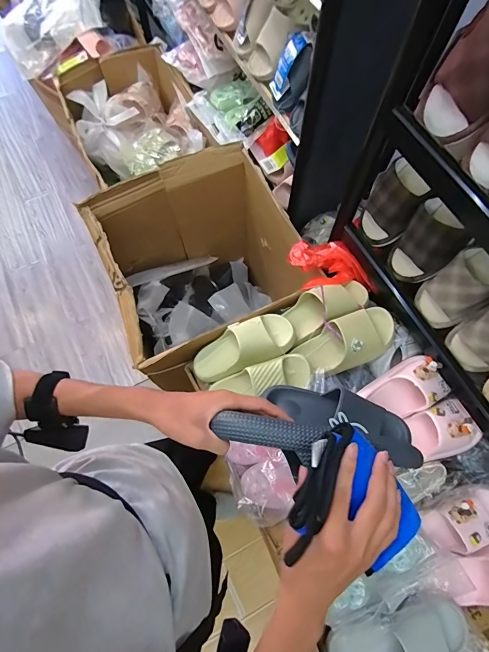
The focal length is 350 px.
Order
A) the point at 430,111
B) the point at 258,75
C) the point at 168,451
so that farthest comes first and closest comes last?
the point at 258,75
the point at 168,451
the point at 430,111

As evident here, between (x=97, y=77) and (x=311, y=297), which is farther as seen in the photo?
(x=97, y=77)

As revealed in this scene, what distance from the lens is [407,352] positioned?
0.73 meters

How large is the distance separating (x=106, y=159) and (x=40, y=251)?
0.87 m

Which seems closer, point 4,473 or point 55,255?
point 4,473

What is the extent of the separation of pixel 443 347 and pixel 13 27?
81.70 inches

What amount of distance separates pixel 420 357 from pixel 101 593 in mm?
663

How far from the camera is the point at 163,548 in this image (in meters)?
0.44

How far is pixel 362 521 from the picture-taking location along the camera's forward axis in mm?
328

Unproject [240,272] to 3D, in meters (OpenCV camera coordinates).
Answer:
(-0.016, -0.219, 1.498)

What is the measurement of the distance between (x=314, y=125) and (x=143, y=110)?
90.1 cm

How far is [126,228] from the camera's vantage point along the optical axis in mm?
1078

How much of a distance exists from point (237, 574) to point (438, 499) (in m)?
0.96

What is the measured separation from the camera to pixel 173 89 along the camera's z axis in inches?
56.99

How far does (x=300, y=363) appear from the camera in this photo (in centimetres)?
72.2

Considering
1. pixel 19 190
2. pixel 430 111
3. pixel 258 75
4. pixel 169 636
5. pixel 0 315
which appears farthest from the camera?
pixel 19 190

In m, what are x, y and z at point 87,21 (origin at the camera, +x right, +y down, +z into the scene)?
(-0.643, -1.244, 1.534)

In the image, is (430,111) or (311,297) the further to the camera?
(311,297)

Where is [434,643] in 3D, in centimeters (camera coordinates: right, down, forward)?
(32.9, 55.0, 57.2)

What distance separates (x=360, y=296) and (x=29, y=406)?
0.65 metres

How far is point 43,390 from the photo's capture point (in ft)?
1.36

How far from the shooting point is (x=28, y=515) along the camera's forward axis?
28.8 cm

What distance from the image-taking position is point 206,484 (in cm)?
140.1
